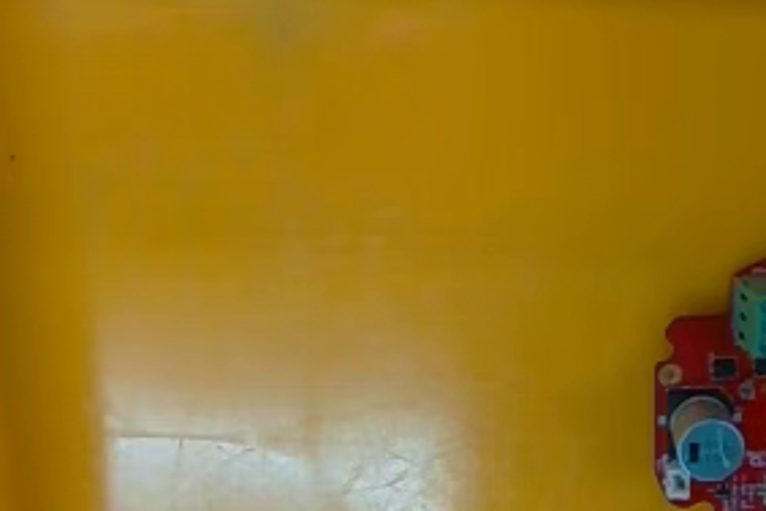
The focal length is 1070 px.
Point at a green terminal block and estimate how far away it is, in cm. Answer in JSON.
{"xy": [756, 311], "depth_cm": 25.5}
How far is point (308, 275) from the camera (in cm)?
26.4
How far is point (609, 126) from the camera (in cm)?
25.0
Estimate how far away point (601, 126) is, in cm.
25.0
